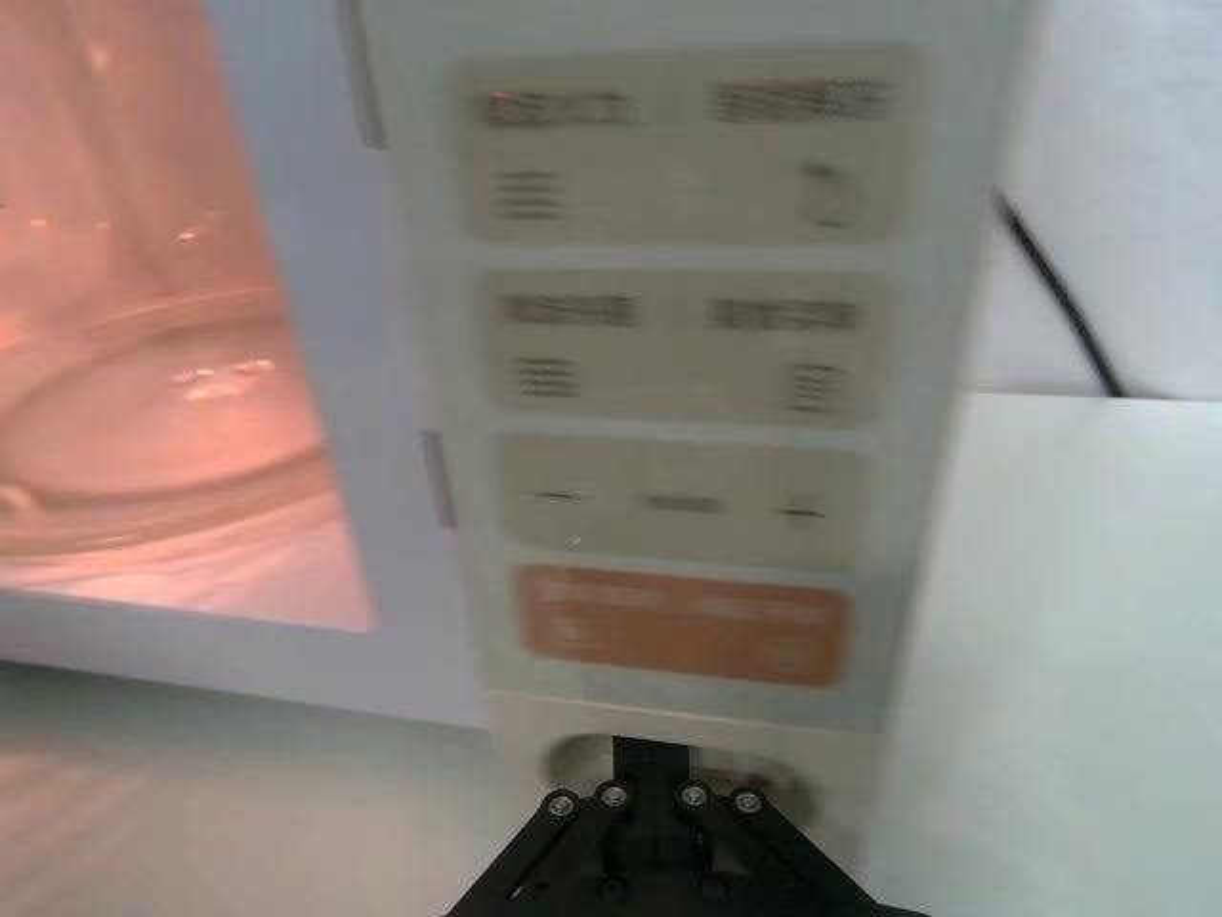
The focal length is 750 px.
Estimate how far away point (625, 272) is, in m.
0.102
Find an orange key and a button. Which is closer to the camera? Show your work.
Orange key: pixel (678, 623), depth ≈ 13.3 cm
Button: pixel (787, 780), depth ≈ 15.6 cm
Comparison: 13.3 < 15.6
Closer: orange key
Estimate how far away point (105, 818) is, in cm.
20.8
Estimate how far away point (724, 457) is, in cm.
11.4
